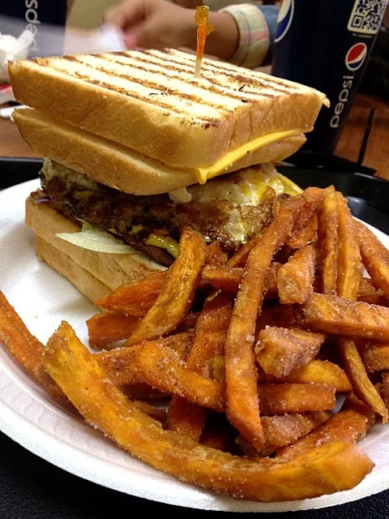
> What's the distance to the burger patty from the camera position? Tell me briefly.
Approximately 32.1 cm.
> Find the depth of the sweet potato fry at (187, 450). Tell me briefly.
About 24.1 cm from the camera.
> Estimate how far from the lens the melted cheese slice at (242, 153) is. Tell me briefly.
31.9 cm or so.
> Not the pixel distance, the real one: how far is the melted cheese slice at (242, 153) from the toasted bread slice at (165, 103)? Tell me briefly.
Approximately 3.9 cm.
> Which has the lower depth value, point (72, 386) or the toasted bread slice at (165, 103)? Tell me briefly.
Looks like point (72, 386).
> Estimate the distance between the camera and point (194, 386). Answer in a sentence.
I'd estimate 24.9 cm.
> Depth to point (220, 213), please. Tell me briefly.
Estimated at 31.6 cm.
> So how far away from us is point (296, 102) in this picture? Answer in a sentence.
It's about 34.6 cm away.
